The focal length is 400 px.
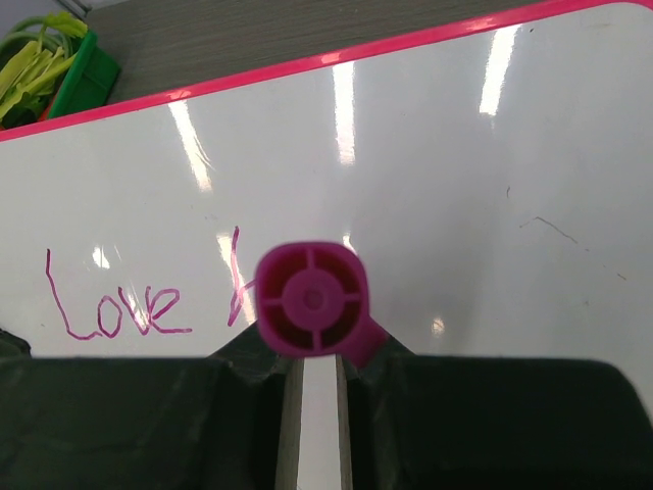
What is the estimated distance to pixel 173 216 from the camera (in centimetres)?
21.6

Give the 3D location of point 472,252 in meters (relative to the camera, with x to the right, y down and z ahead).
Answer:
(0.064, 0.004, 0.175)

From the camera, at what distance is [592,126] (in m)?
0.15

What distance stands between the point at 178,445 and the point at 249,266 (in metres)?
0.18

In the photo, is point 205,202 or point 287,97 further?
point 205,202

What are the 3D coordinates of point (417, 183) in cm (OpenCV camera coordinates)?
(3.9, -2.7, 17.6)

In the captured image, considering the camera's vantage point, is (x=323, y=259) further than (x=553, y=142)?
No

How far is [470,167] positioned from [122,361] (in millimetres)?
161

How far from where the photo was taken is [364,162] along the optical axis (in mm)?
180

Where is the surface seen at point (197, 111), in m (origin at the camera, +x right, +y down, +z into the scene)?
(-0.065, -0.066, 0.197)

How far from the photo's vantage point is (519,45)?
0.501ft

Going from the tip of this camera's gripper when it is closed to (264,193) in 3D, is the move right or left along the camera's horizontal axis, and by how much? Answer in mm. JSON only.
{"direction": "left", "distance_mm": 28}

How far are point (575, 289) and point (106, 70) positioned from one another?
63.4 cm

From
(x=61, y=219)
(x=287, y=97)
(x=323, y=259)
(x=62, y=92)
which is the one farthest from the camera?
(x=62, y=92)

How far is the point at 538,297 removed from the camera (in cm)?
17.2

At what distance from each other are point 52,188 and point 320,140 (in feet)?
0.56

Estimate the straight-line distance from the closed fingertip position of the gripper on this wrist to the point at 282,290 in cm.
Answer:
8.6

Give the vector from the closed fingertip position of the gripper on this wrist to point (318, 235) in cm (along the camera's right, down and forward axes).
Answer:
(-0.2, -2.2, 4.5)

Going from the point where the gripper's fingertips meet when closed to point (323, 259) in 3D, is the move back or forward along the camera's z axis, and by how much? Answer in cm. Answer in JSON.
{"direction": "back", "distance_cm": 8.4}

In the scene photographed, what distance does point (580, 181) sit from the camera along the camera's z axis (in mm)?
157

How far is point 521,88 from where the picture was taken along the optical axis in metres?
0.16

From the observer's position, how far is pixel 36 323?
0.27 meters

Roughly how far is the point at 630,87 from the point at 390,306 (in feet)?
0.42

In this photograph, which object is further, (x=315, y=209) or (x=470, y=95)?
(x=315, y=209)

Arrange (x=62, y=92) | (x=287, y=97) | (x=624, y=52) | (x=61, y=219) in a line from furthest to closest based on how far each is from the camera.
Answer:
(x=62, y=92) → (x=61, y=219) → (x=287, y=97) → (x=624, y=52)

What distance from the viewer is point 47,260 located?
0.25 metres

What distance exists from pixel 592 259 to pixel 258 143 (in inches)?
6.11
